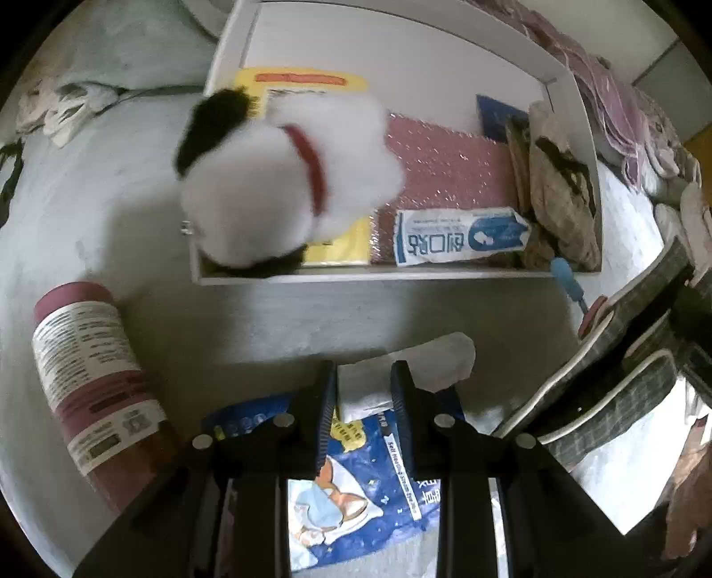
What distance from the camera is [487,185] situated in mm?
126

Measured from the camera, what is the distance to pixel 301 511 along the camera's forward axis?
9.8 cm

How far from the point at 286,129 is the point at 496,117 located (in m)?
0.160

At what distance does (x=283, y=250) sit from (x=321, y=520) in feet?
0.409

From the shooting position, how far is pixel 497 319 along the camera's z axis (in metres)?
0.149

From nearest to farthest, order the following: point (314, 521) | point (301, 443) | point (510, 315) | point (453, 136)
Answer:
point (301, 443) → point (314, 521) → point (453, 136) → point (510, 315)

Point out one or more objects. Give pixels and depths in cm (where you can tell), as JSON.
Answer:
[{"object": "jar", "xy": [89, 378]}, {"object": "starry blue packet", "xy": [369, 489], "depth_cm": 10.8}, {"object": "pink bubbly sheet", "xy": [445, 169], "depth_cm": 12.1}, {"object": "yellow packet", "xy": [311, 82], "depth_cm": 9.8}, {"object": "fluffy white dog", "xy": [276, 178], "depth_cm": 7.3}, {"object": "white box", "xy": [397, 273], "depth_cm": 10.9}]

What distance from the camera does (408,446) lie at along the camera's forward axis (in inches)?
2.84

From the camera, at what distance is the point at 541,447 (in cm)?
5.8

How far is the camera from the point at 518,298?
0.157 metres

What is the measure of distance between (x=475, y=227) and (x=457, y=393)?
0.085 m

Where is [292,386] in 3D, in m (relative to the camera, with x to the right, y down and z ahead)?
(-0.031, 0.039, 0.114)

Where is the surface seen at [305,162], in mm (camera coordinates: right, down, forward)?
(-18, -42, 76)

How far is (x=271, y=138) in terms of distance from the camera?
7.0cm

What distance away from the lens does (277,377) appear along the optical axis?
0.373 ft

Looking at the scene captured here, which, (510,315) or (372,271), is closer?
(372,271)

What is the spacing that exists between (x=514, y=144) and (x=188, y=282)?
19.8 cm

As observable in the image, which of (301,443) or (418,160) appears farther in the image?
(418,160)
